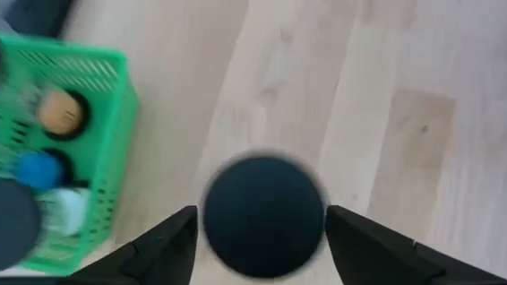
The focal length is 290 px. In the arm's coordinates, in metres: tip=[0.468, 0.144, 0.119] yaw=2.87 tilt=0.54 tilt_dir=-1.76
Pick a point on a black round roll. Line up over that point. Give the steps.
Black round roll: at (262, 215)
Spot straight below the gripper: (260, 215)
Offset right in the picture ~ 0.000 m
Offset up in the picture ~ -0.001 m
Picture right, in the arm's axes = (cos(yaw), sin(yaw)) = (cos(2.87), sin(2.87)) = (-0.963, 0.268)
Picture up, in the arm's axes = (-sin(yaw), cos(yaw)) = (-0.268, -0.963)
Move = offset right * picture right + offset up * picture up = 0.000 * (-0.963, 0.268) + (-0.001) * (-0.268, -0.963) = (0.000, 0.001) m
New position = tip + move = (0.468, 0.144) + (0.000, 0.001) = (0.468, 0.145) m
Distance to move = sqrt(0.000**2 + 0.001**2) = 0.001 m
Lined up already (within 0.02 m)? 0.001 < 0.02, so yes
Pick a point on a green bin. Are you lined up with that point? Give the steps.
Green bin: at (110, 116)
Spot straight below the gripper: (260, 215)
Offset right in the picture ~ -0.090 m
Offset up in the picture ~ 0.062 m
Picture right, in the arm's axes = (cos(yaw), sin(yaw)) = (cos(2.87), sin(2.87)) = (-0.963, 0.268)
Picture up, in the arm's axes = (-sin(yaw), cos(yaw)) = (-0.268, -0.963)
Move = offset right * picture right + offset up * picture up = -0.090 * (-0.963, 0.268) + 0.062 * (-0.268, -0.963) = (0.070, -0.084) m
New position = tip + move = (0.468, 0.144) + (0.070, -0.084) = (0.538, 0.060) m
Distance to move = sqrt(0.070**2 + (-0.084)**2) = 0.109 m
Lined up (within 0.02 m)? 0.109 >= 0.02, so no
